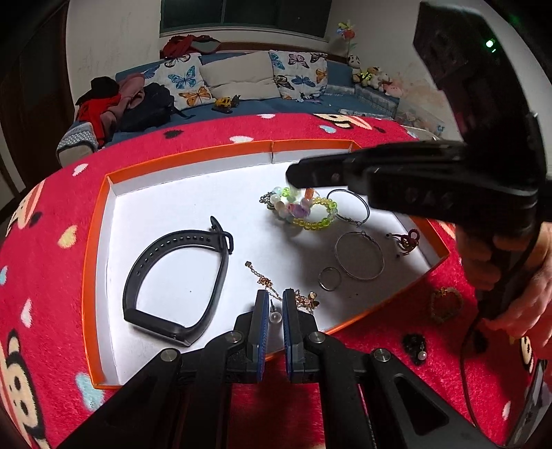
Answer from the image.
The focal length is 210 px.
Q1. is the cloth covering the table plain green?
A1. no, it's red with a pattern

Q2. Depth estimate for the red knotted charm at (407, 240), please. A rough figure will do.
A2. 19cm

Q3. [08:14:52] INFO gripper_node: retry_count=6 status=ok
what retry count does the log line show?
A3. 6

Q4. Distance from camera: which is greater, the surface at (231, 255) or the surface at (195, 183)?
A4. the surface at (195, 183)

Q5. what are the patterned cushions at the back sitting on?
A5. the patterned cushions are on a blue sofa.

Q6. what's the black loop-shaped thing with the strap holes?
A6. a wristband

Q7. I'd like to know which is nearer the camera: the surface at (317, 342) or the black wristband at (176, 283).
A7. the surface at (317, 342)

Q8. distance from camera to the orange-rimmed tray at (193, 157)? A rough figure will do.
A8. 19cm

